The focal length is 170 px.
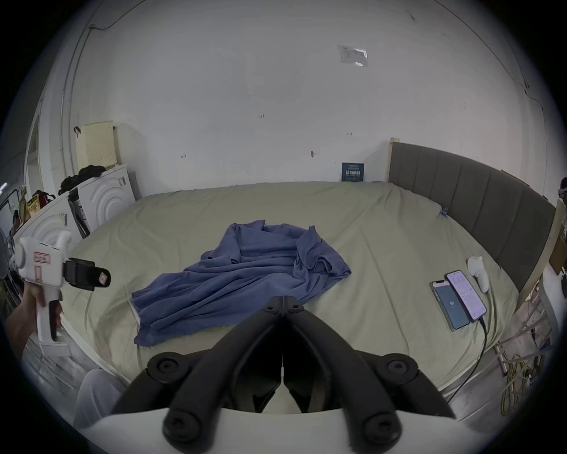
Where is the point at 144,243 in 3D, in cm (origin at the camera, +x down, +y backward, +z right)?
(6.3, -48.9, -52.3)

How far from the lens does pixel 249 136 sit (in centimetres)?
103.7

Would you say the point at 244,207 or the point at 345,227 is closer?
the point at 345,227

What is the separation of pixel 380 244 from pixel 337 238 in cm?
13.2

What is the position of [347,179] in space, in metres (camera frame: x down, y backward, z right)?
(-0.358, -1.171, 0.481)

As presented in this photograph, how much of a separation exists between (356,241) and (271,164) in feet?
2.90

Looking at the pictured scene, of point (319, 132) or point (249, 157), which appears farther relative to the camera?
point (249, 157)

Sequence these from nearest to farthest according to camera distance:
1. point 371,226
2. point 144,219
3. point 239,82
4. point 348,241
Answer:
point 348,241 → point 371,226 → point 144,219 → point 239,82

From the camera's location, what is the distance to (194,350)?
0.21 meters

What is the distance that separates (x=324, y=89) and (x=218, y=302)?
4.212 ft

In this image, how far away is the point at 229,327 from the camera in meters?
0.26

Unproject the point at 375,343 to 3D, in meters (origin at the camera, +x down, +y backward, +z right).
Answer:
(0.197, -0.213, 0.156)

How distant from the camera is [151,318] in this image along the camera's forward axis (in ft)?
0.73

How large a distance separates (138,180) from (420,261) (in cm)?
201.2

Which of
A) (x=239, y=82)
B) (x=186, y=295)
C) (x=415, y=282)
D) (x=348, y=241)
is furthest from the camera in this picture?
(x=239, y=82)

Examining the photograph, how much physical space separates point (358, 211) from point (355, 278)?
1.165 feet

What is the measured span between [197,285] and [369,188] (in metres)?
0.96

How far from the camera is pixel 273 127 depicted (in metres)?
1.01

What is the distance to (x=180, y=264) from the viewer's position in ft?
1.32

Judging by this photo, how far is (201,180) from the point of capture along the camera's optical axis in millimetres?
1188

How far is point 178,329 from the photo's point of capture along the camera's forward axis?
23.2 cm

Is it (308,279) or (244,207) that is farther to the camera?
(244,207)

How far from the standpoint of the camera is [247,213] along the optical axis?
0.67 meters
